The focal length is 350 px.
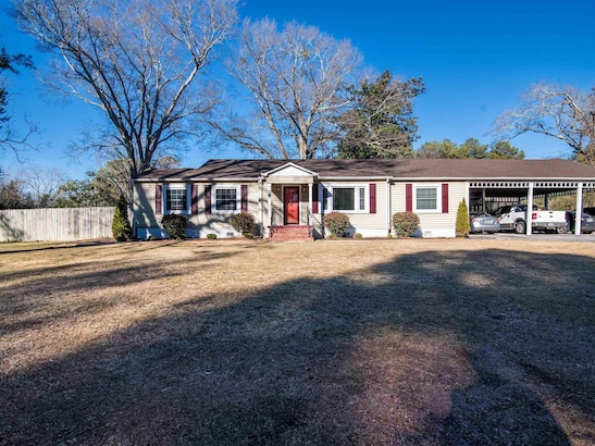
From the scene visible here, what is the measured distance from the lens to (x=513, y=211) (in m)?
18.8

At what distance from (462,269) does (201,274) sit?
5559 mm

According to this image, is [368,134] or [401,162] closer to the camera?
[401,162]

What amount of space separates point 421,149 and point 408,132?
680 inches

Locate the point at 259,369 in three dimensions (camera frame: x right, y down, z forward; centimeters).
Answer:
(-32, 122, 294)

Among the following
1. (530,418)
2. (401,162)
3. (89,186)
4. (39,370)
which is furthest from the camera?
(89,186)

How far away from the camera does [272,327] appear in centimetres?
397

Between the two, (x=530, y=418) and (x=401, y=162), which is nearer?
(x=530, y=418)

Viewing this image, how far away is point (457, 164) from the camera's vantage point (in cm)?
1869

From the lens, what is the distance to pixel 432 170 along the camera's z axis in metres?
17.7

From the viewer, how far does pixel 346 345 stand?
3.43 metres

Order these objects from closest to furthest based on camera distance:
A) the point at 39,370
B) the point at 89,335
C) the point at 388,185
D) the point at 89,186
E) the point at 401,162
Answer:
1. the point at 39,370
2. the point at 89,335
3. the point at 388,185
4. the point at 401,162
5. the point at 89,186

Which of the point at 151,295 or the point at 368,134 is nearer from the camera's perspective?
the point at 151,295

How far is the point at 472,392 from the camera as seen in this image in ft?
8.34

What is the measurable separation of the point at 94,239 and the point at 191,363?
58.3 feet

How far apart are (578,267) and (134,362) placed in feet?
29.5

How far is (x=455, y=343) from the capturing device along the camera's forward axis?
11.4 ft

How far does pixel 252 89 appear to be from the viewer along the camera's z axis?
25966 millimetres

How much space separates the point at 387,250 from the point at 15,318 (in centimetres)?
917

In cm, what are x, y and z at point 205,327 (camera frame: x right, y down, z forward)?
(-104, 118, 397)

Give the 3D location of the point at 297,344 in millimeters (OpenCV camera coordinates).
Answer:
(0, 1196, 3479)

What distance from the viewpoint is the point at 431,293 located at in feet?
18.1

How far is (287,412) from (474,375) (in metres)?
1.55
